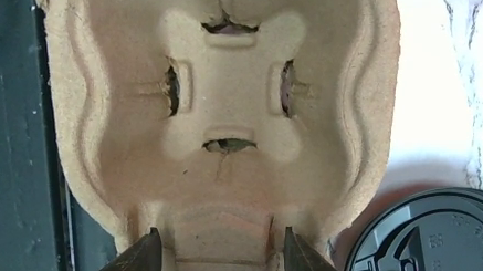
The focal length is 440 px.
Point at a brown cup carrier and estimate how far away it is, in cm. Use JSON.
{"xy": [226, 51], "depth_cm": 16.8}
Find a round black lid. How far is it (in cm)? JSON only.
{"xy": [453, 253], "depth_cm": 20.6}
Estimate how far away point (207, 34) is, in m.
0.166
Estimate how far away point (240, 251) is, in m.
0.147
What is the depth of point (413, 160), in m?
0.202
